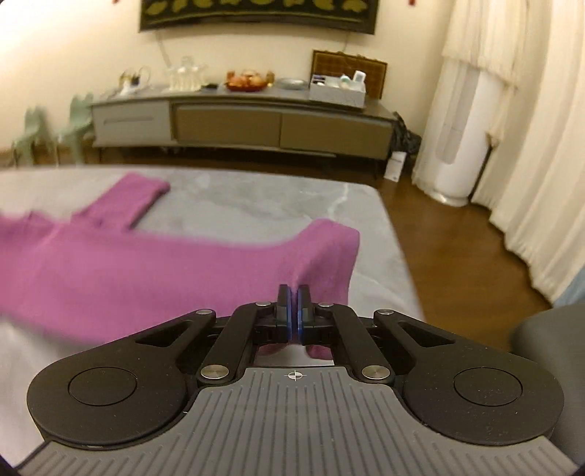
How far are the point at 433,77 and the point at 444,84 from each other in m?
0.328

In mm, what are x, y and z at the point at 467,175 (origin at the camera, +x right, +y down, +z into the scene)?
(1020, -349, 1398)

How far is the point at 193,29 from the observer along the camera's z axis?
119.7 cm

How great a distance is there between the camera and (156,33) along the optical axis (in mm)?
1171

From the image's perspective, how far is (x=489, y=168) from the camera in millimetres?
1344

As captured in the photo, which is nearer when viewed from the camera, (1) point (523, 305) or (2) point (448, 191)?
(1) point (523, 305)

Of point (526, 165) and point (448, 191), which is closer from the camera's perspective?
point (526, 165)

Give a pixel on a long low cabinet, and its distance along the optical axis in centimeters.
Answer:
(238, 125), 125.4 centimeters

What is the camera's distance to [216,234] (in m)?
0.347

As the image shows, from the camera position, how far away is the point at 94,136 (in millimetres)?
1249

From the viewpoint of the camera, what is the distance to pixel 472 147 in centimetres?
128.1

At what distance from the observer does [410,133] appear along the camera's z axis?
5.240 feet

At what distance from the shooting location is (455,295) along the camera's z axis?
0.958 m

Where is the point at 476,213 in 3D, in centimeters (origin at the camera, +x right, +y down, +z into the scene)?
(115.1, -12.5, 149.5)

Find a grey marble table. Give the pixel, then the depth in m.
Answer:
[274, 194], 0.438 m

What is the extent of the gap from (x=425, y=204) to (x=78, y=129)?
235.2 centimetres

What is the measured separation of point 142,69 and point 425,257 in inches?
78.84

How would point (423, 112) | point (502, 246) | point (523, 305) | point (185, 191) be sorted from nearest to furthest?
point (185, 191) → point (523, 305) → point (502, 246) → point (423, 112)

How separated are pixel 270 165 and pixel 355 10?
1.029 meters
